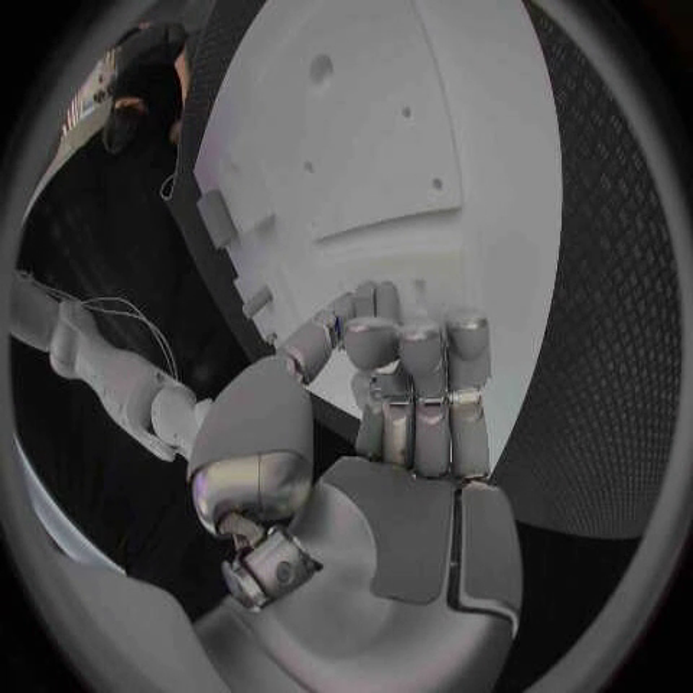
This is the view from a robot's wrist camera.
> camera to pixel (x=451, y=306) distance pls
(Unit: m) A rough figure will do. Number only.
0.11
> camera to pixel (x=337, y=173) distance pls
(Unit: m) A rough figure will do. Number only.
0.10
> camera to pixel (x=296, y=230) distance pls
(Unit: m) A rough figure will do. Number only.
0.16
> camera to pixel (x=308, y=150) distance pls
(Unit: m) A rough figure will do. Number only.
0.11
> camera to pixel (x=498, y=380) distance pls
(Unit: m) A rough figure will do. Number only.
0.12
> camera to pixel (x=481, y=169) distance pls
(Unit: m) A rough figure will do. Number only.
0.07
